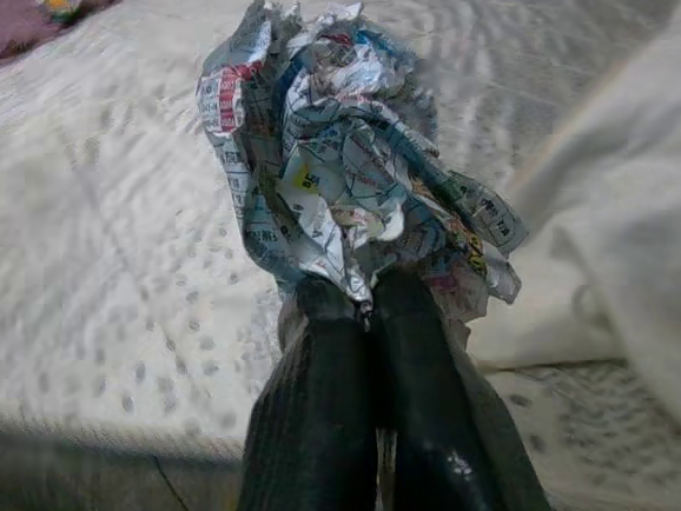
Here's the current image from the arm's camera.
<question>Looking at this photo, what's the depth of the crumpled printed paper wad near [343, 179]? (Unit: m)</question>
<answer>0.102 metres.</answer>
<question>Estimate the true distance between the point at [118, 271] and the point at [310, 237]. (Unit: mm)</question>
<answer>249 millimetres.</answer>
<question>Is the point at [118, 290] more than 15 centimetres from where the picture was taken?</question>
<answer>Yes.</answer>
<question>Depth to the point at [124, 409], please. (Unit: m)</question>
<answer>0.225 metres.</answer>
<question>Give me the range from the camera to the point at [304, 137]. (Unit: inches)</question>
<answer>4.0 inches.</answer>
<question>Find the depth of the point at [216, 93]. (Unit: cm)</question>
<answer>9.9 centimetres.</answer>
